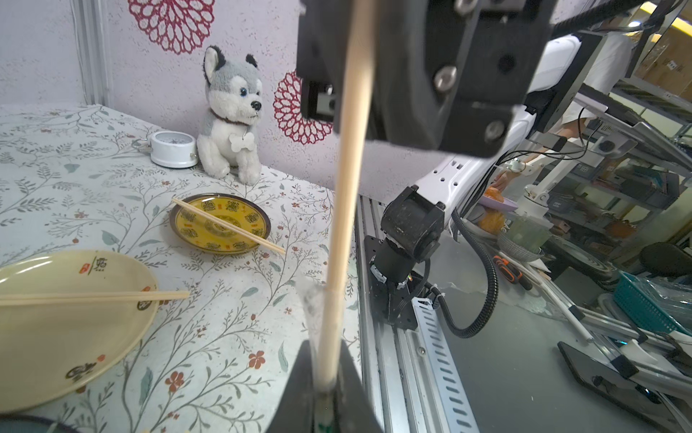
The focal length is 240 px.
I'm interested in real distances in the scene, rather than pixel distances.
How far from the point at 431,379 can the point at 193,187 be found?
49.9 cm

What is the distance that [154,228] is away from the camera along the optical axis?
355mm

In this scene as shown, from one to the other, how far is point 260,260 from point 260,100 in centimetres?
30.9

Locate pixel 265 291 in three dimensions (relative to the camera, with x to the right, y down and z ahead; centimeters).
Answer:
(-8.6, 9.8, 33.0)

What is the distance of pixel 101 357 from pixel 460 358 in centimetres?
42.3

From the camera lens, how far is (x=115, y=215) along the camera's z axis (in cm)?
34.9

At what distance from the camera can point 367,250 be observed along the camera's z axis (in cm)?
49.6

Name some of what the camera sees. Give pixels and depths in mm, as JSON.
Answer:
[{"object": "yellow plate", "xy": [220, 231], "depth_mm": 399}, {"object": "packaging", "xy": [311, 315], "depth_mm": 80}]

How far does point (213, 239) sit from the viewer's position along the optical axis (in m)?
0.379

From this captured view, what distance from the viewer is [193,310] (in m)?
0.276

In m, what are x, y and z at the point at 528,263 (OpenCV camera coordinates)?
(0.556, 0.128, 0.675)

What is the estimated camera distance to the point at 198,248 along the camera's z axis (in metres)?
0.337

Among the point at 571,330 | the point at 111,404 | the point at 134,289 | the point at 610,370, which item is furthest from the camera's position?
the point at 571,330

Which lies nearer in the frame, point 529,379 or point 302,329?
point 302,329

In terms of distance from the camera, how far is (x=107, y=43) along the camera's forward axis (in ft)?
2.030

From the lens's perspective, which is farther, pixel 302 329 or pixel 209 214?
pixel 209 214

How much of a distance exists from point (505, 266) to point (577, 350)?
0.192m

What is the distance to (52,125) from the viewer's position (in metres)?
0.485
